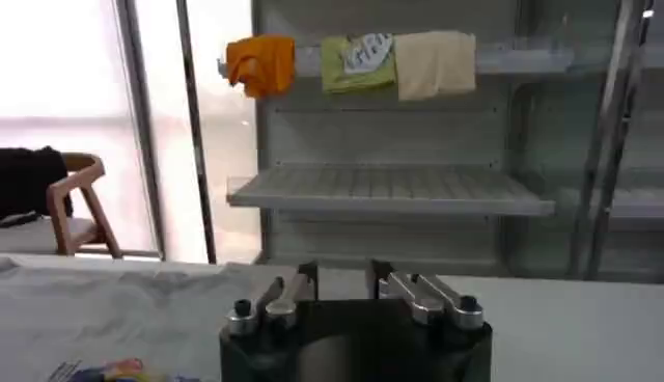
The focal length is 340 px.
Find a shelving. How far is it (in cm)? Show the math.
Pixel: (460, 190)
Endpoints: (244, 186), (529, 191)
Size in the image = sqrt((529 - 244)**2 + (191 - 186)**2) = 285 px
True size ~ 85.7 cm
Depth = focal length * true size / size in the image = 340 * 85.7 / 285 = 102.2 cm
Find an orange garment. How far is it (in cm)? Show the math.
Pixel: (259, 56)
Endpoints: (227, 66), (294, 66)
Size in the image = 294 - 227 = 67 px
True size ~ 17.9 cm
Depth = focal length * true size / size in the image = 340 * 17.9 / 67 = 90.8 cm
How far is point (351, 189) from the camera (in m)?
1.012
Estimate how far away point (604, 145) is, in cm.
73.5
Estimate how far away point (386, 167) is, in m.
1.255
